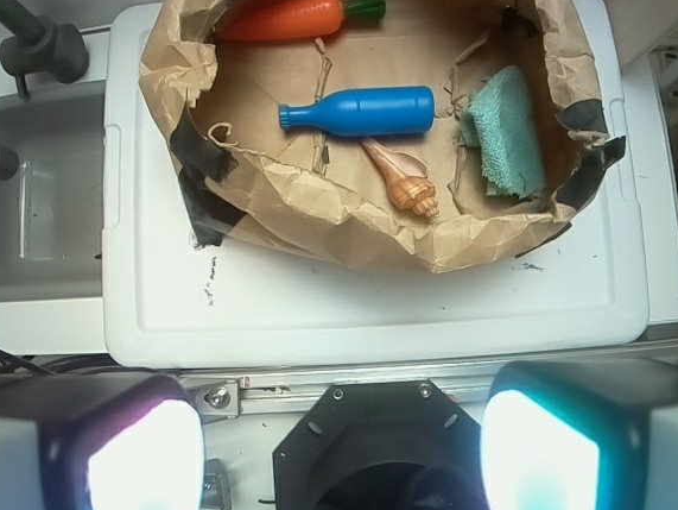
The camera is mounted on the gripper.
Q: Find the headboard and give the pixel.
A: I can't spot any headboard.
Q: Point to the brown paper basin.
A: (323, 212)
